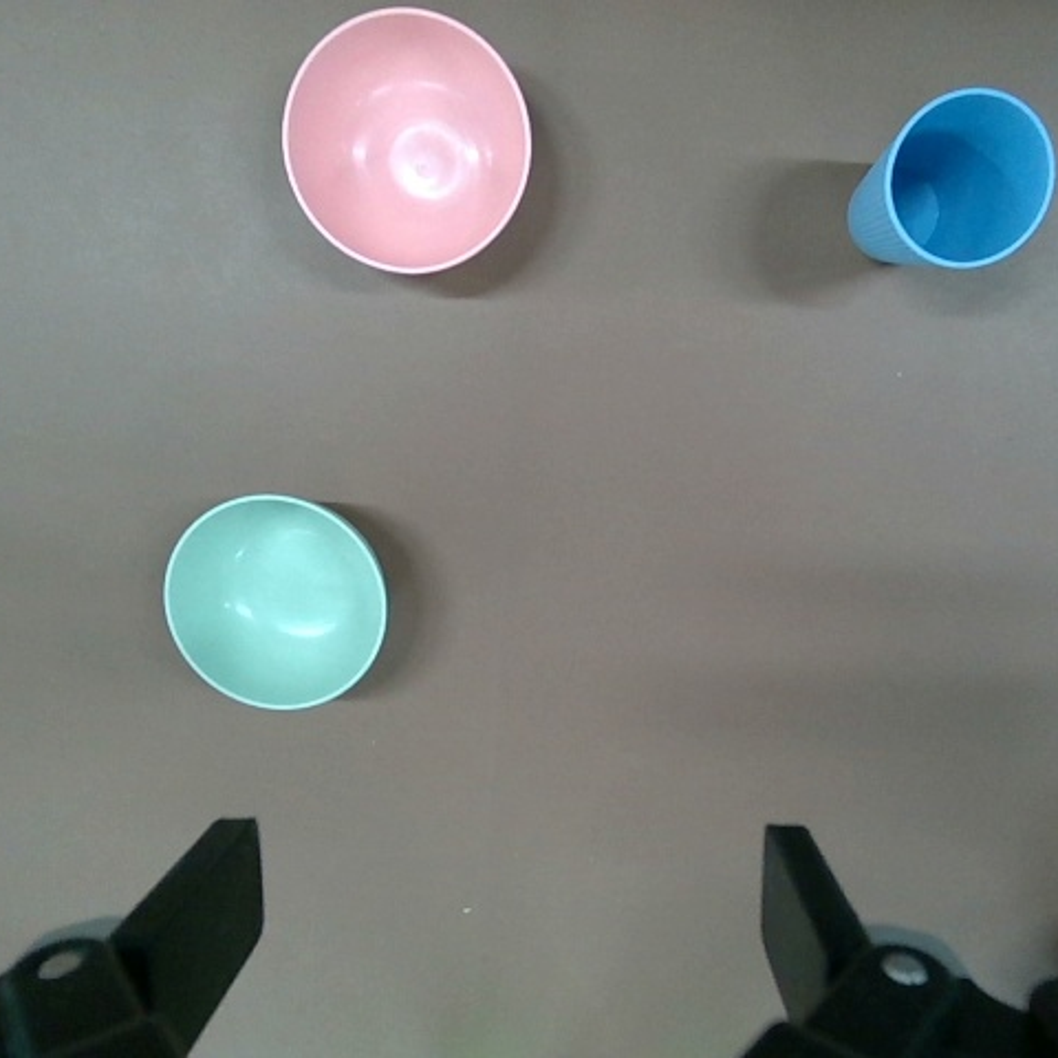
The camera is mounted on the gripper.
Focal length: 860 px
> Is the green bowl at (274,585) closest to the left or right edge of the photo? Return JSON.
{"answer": "left"}
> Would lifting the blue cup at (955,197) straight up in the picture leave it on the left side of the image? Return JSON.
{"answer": "no"}
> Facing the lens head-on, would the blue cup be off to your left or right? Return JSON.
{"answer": "left"}
